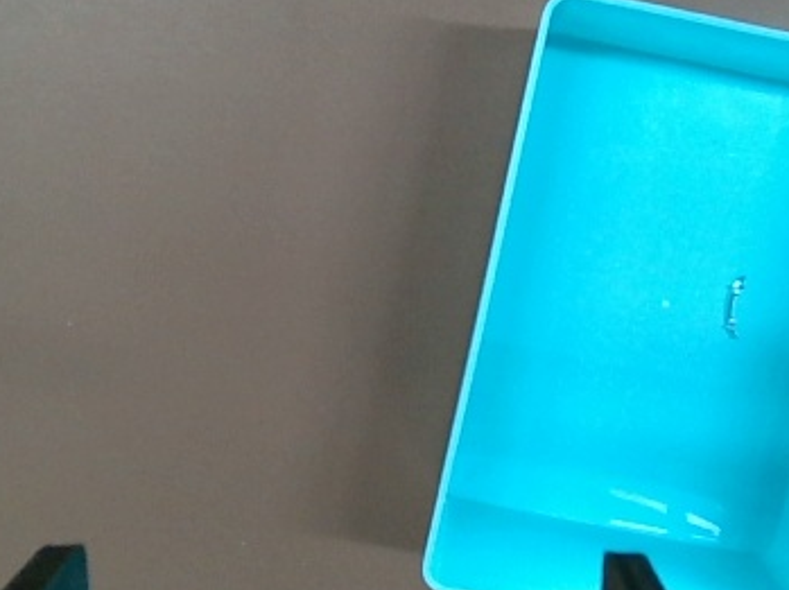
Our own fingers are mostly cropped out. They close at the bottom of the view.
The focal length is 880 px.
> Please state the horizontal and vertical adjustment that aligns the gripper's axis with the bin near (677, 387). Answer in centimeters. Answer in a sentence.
Shift 18.4cm right and 7.1cm down.
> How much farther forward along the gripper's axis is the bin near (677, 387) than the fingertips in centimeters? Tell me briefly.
The bin: 38.3cm.
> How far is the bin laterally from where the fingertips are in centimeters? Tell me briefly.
Probably 18.4cm right.
